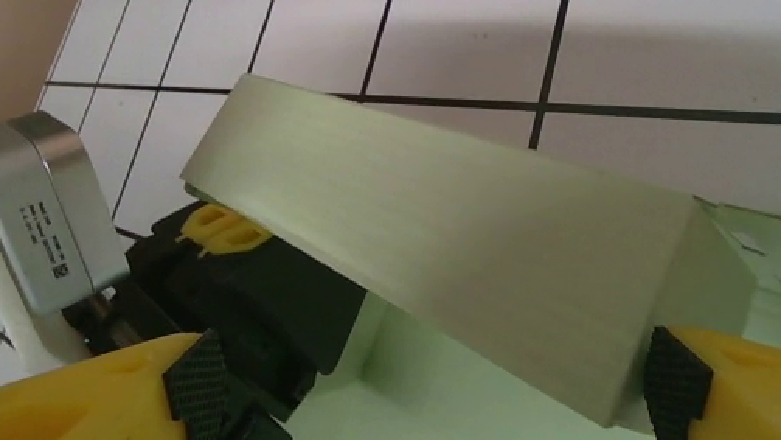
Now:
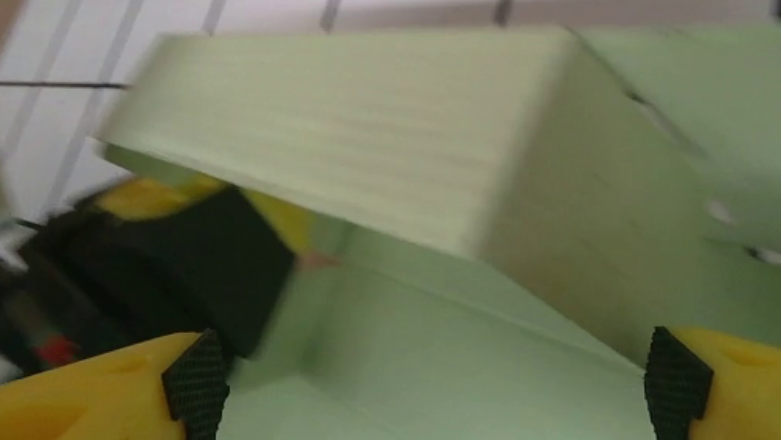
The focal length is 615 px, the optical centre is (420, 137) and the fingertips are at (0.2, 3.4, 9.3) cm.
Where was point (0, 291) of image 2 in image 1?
[97, 316]
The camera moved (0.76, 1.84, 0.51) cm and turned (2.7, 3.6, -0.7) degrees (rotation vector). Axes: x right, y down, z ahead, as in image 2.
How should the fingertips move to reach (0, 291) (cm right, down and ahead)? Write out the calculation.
Match in image 1: (97, 316)
Lens distortion: small
Corrected for the turn = (97, 316) rotated by (-2.7, -3.6, 0.7) degrees = (38, 351)
Shift in y = 351 - 291 = 60 px
Pixels from centre = 351 - 137 = 214 px
Depth = (focal length * move down - pixels from centre * move ahead) / shift = (615 * 1.84 - 214 * 0.51) / 60 = (1131.6 - 109.14) / 60 = 1022.46 / 60 = 17.0 cm
Right of the camera = (x - centre x) * depth / focal length = (0 - 420) * 17.0 / 615 = -11.6 cm
Down from the camera = (y - centre y) * depth / focal length = (291 - 137) * 17.0 / 615 = 4.3 cm
Offset = (right, down, depth) - fingertips = (-11.6, 4.3, 17.0) - (0.2, 3.4, 9.3) = (-11.8, 0.9, 7.7) cm
Between the fingers? no
